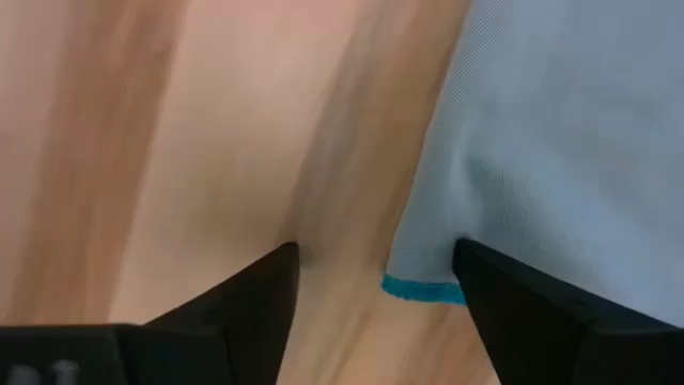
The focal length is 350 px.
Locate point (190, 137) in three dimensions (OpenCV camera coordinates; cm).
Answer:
(-4.3, -1.7, 9.6)

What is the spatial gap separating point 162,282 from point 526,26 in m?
0.128

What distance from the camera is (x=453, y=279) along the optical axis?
109 mm

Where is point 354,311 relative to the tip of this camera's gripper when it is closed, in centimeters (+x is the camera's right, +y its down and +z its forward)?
(-0.7, 1.8, 0.2)

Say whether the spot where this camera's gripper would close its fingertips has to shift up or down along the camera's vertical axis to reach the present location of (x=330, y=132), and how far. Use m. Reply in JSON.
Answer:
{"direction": "up", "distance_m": 0.037}

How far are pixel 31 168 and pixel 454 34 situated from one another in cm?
12.4

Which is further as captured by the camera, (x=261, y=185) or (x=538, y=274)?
(x=261, y=185)

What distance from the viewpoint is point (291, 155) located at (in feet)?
0.321

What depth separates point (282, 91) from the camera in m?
0.093

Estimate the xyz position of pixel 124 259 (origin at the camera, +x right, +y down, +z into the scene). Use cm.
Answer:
(-6.8, 1.9, 10.7)

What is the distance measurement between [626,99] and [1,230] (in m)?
0.185

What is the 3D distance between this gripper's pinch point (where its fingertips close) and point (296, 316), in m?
0.033

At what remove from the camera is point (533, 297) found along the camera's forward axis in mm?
69

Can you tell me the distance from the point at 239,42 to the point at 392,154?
0.165 feet

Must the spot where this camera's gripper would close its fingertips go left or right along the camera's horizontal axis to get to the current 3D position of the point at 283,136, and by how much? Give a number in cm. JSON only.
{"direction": "left", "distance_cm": 2.7}

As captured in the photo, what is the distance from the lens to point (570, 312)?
6.1cm

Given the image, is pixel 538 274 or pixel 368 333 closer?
pixel 538 274

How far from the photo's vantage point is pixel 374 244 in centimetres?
10.6

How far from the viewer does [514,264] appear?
84 mm

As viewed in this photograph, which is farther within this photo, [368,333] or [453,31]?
[368,333]

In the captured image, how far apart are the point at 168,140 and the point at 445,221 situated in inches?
3.26

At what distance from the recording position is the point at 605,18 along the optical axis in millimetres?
89

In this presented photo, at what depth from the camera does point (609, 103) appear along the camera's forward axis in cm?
9.4

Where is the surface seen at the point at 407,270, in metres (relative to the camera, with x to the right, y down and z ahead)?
(0.019, 0.023, 0.107)

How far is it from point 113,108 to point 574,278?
0.145 m
